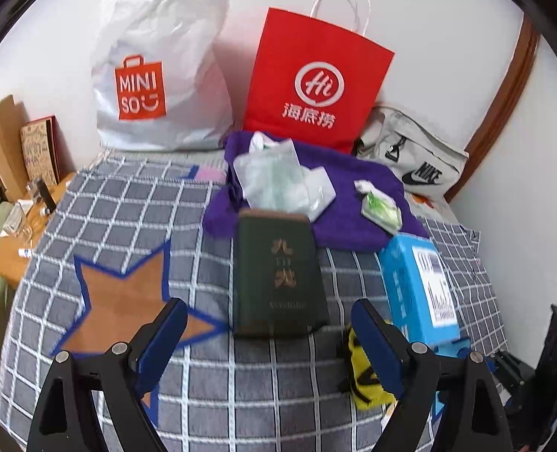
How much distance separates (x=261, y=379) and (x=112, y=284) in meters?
0.185

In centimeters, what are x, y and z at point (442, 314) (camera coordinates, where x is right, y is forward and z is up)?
(20.9, 21.7, -10.7)

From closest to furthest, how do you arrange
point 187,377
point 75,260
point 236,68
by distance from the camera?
point 187,377 → point 75,260 → point 236,68

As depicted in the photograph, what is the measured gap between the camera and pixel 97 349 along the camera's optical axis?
0.144m

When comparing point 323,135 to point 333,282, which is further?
point 323,135

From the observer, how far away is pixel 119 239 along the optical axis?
22.8cm

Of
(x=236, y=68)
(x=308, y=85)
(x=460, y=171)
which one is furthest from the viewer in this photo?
(x=460, y=171)

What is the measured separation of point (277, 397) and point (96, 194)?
348 mm

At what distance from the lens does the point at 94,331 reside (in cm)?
15.4

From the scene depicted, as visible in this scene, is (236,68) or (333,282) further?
(236,68)

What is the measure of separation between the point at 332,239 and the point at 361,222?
102mm

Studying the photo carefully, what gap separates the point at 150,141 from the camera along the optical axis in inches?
12.32

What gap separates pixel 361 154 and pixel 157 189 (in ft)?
1.409

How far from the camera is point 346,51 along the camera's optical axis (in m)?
0.282

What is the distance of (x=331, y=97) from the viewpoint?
35.0cm

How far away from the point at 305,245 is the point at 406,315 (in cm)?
16.2

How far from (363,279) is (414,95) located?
0.499 metres

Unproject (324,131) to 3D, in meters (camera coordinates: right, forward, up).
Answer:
(0.089, 0.404, 0.181)

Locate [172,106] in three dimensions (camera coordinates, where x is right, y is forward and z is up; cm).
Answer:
(-14.6, 26.4, 17.1)

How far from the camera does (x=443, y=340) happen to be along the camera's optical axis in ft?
0.642

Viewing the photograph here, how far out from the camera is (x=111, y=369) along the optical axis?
49 mm

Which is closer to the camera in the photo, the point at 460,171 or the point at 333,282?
the point at 333,282

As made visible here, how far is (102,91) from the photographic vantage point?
230mm
